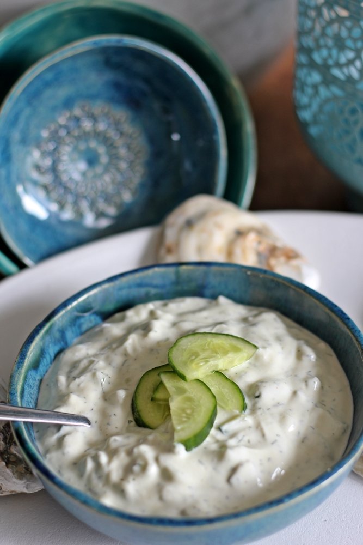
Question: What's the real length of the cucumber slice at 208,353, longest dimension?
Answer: ~3.3 cm.

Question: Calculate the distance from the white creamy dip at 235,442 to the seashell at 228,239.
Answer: ~14.9 cm.

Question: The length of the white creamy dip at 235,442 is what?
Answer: ~11.7 cm.

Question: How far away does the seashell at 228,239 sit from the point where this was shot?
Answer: ~50.1 cm.

